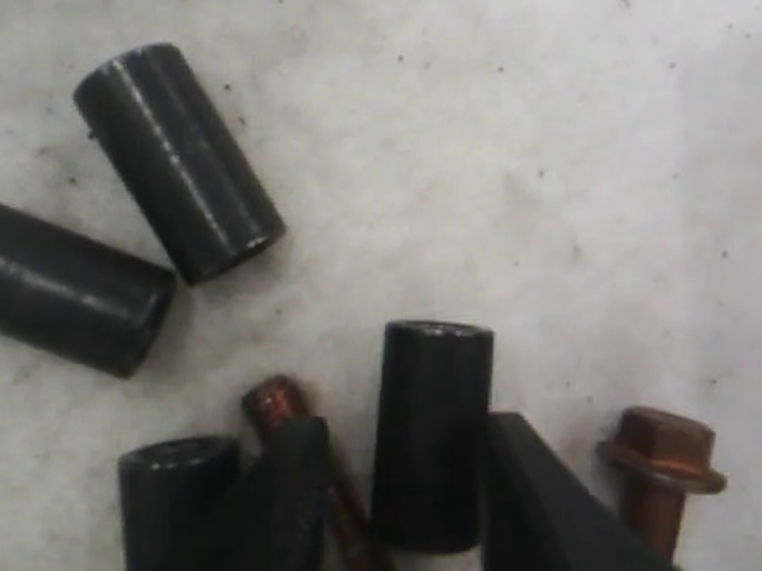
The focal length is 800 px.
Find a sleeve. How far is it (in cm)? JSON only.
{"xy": [430, 423], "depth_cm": 12.2}
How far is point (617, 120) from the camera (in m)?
0.143
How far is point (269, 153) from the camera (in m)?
0.134
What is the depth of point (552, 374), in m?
0.140
